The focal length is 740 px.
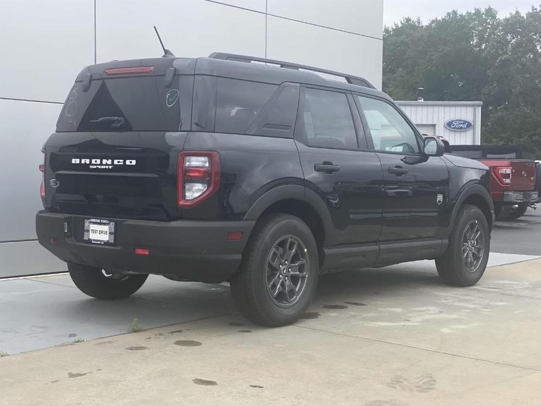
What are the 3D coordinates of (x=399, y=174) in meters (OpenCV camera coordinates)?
(1.16, -0.26, 6.70)

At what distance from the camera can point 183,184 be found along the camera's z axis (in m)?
5.09

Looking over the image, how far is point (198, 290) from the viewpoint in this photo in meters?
7.32

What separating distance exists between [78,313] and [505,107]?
59.4 meters

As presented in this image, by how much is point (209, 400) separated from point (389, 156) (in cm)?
343

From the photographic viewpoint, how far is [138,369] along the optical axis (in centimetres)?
450

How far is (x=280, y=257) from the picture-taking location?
5657mm

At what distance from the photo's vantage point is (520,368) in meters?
4.66

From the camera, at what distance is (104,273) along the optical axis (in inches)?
258

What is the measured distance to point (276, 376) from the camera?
439cm

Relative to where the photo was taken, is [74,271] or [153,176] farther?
[74,271]

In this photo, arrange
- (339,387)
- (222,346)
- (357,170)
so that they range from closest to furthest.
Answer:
1. (339,387)
2. (222,346)
3. (357,170)

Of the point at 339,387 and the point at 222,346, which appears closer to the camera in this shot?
the point at 339,387

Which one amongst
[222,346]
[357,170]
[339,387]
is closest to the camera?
[339,387]

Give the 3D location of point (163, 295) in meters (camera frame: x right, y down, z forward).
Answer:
(-1.01, 0.87, 6.98)

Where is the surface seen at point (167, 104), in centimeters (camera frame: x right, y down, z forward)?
(-75, -71, 535)

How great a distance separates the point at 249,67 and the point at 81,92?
1.36 metres

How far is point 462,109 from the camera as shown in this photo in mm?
35006

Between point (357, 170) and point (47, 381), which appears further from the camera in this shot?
point (357, 170)

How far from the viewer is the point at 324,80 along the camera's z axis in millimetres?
6363

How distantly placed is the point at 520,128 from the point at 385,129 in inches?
2155

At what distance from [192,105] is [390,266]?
4.78 m

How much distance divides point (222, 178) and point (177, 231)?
0.48 m
